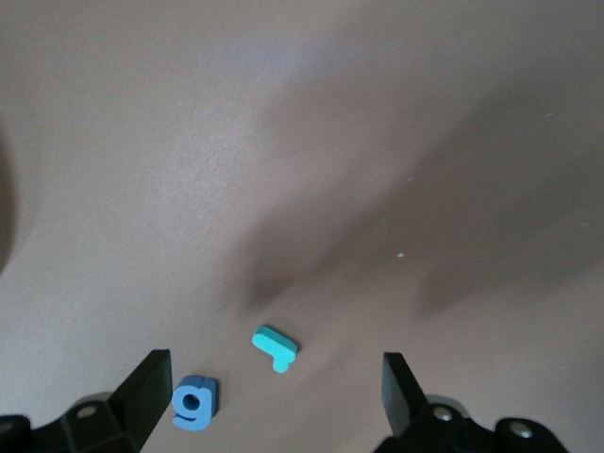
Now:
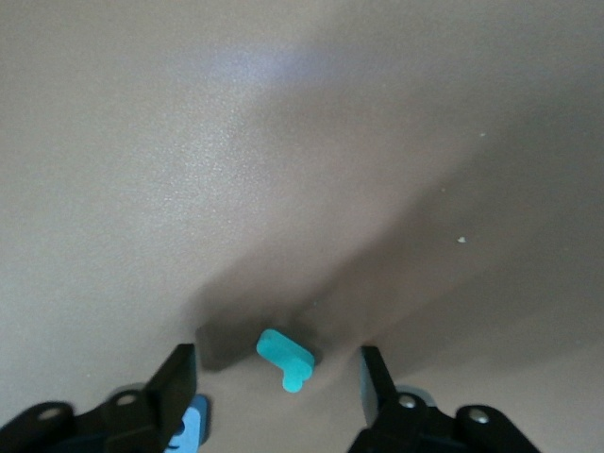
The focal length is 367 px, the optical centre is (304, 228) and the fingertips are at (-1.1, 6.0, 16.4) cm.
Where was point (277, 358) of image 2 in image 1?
[268, 348]
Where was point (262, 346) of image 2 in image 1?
[257, 339]
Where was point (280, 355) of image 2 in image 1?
[270, 345]
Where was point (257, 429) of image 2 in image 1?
[255, 403]
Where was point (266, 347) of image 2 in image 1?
[259, 340]
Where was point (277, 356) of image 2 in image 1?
[268, 346]
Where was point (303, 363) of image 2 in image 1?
[288, 351]
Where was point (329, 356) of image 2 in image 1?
[309, 343]
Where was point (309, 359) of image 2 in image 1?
[292, 347]
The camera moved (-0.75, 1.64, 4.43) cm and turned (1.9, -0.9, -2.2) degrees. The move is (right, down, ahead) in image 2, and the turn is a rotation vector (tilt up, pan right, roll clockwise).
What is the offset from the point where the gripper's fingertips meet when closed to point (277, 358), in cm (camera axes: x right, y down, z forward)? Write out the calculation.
In image 1: (268, 348)
Lens distortion: small
Corrected for the turn = (268, 348) rotated by (-1.9, 0.9, 2.2) degrees = (269, 360)
Disparity in x = 269 - 277 = -8 px, too small to triangulate
Depth ≈ 14.5 cm
Right of the camera = (x - centre x) × depth / focal length = (277 - 304) × 14.5 / 367 = -1.1 cm
Down from the camera = (y - centre y) × depth / focal length = (358 - 228) × 14.5 / 367 = 5.1 cm
From the fingertips = (right, down, depth) - fingertips = (-1.1, 5.1, 14.5) - (-1.1, 6.0, 16.4) = (0.0, -0.9, -1.9) cm
Between the fingers? yes
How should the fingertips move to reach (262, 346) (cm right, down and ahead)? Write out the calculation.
In image 1: (257, 339)
Lens distortion: small
Corrected for the turn = (257, 339) rotated by (-1.9, 0.9, 2.2) degrees = (258, 350)
Disparity in x = 258 - 262 = -4 px, too small to triangulate
Depth ≈ 14.5 cm
Right of the camera = (x - centre x) × depth / focal length = (262 - 304) × 14.5 / 367 = -1.7 cm
Down from the camera = (y - centre y) × depth / focal length = (346 - 228) × 14.5 / 367 = 4.7 cm
From the fingertips = (right, down, depth) - fingertips = (-1.7, 4.7, 14.5) - (-1.1, 6.0, 16.4) = (-0.6, -1.3, -1.9) cm
Between the fingers? maybe
